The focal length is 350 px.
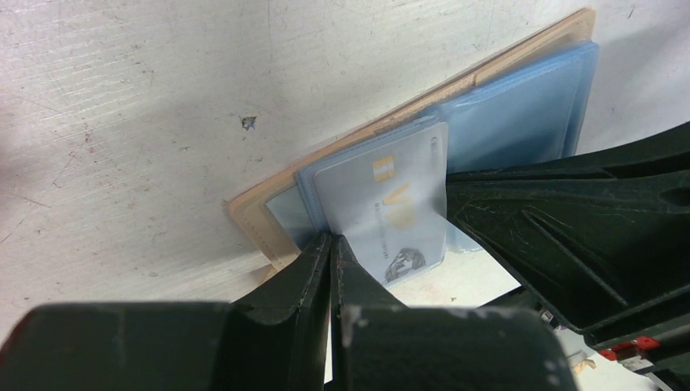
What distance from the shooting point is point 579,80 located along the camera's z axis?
0.15m

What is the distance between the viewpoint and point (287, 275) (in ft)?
0.31

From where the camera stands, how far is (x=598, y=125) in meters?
0.19

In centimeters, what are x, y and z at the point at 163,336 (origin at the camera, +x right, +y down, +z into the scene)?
(-1.6, 1.2, 3.1)

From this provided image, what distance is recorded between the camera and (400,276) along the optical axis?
0.19 metres

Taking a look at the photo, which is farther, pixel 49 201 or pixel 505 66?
pixel 505 66

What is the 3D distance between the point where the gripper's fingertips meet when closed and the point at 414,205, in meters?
0.04

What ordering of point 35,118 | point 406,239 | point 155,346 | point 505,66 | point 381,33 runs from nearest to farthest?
point 155,346, point 35,118, point 381,33, point 505,66, point 406,239

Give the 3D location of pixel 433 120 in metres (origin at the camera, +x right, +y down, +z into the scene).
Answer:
(0.034, -0.031, 0.135)

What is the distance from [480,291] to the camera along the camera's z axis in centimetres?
27.3

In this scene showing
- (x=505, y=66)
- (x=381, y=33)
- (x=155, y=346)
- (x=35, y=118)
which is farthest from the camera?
(x=505, y=66)

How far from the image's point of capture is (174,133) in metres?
0.10

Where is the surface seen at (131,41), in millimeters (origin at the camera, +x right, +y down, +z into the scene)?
(-50, -37, 83)

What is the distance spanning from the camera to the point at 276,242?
14.4 cm

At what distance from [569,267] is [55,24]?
17.7 centimetres

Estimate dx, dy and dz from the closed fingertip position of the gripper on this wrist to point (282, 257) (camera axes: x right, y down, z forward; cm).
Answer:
(-2.1, 0.7, 0.1)

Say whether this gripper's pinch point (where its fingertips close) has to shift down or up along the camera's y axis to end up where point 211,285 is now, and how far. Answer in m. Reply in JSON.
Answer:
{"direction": "down", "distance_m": 0.019}

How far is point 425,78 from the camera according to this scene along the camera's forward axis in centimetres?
12.5

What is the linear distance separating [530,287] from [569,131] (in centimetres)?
8.0

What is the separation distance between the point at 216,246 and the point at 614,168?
15.3cm

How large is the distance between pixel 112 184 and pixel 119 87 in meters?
0.03

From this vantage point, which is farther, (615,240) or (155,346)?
(615,240)

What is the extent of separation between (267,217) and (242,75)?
0.05m

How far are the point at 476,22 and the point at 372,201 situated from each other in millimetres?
74

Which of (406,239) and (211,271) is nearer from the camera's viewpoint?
(211,271)

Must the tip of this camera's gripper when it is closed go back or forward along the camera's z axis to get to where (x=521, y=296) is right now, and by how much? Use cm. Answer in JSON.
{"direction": "forward", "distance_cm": 16.9}

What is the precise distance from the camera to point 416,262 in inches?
7.20
